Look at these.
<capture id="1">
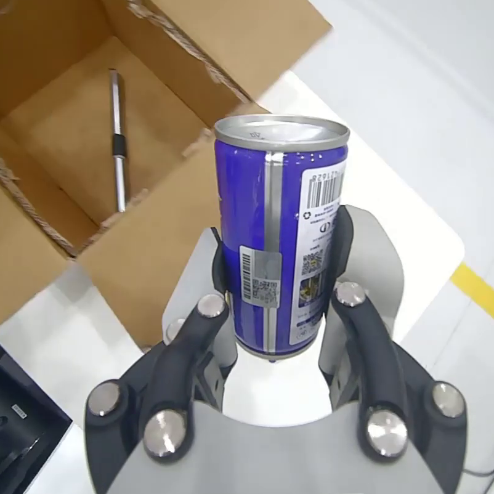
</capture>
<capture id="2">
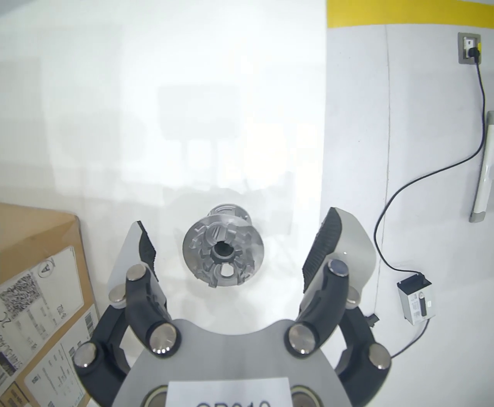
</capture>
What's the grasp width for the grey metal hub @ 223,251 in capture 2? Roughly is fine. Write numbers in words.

five centimetres

